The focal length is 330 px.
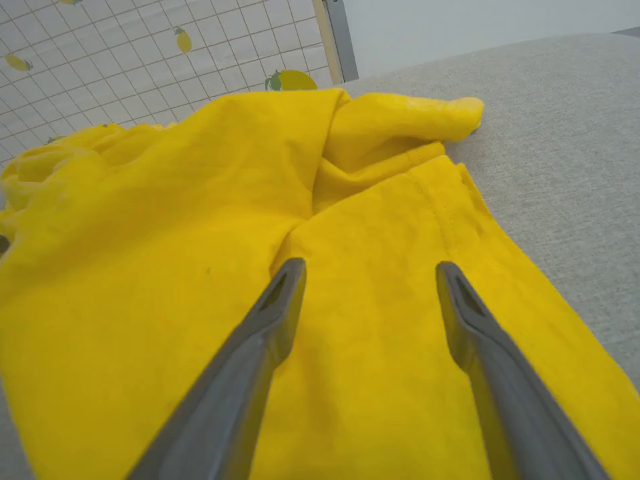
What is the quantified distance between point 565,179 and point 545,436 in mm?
143

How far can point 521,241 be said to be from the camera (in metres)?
0.130

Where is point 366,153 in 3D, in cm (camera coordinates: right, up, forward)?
(2.4, 4.3, 16.3)

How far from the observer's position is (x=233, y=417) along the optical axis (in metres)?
0.063

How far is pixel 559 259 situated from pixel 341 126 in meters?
0.113

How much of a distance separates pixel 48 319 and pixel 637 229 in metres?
0.248

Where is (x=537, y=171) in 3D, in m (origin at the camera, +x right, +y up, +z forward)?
(0.111, 0.035, 0.155)

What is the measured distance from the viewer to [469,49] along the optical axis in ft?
2.838

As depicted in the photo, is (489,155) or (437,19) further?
(437,19)

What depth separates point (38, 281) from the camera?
0.494 feet

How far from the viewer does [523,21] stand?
0.820 meters

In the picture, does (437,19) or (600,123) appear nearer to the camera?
(600,123)

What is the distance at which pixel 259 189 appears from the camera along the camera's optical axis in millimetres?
161

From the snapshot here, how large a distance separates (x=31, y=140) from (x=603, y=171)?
1.111m

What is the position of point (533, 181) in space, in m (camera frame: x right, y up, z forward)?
(0.106, 0.029, 0.151)

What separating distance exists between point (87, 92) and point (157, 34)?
0.728 feet

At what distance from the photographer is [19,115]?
2.658 ft

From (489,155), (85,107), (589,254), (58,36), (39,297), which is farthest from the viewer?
(85,107)

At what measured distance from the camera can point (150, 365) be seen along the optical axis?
129mm

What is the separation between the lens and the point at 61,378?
0.131 meters

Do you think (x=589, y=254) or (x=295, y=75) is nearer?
(x=589, y=254)

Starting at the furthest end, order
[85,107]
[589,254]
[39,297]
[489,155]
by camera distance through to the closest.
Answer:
[85,107]
[489,155]
[39,297]
[589,254]

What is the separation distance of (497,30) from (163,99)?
0.876 m
